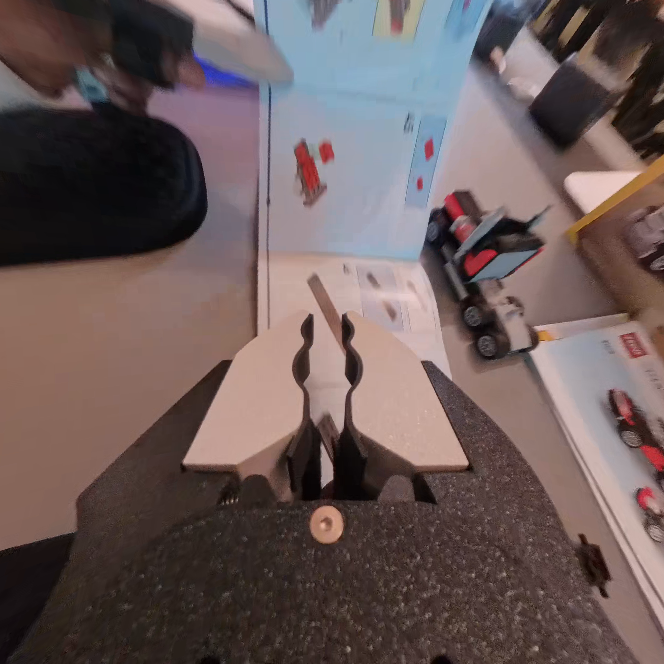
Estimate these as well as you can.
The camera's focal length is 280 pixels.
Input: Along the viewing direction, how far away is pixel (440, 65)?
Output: The camera is 160 millimetres from pixel (440, 65).
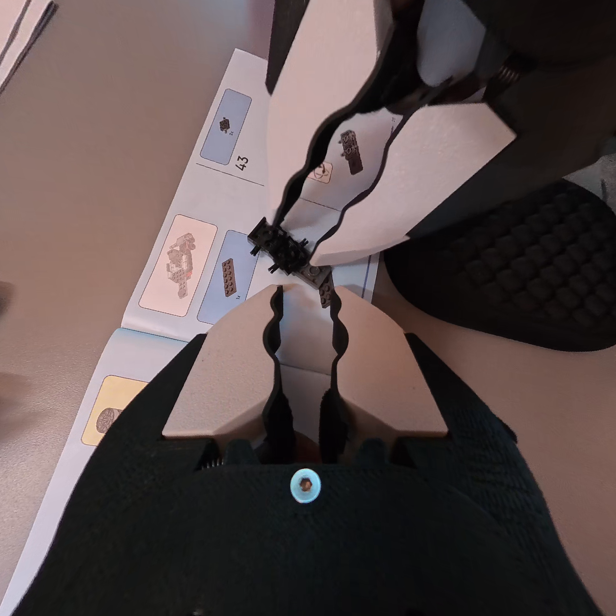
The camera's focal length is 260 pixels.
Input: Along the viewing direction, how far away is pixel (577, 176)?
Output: The camera is 220 millimetres from pixel (577, 176).
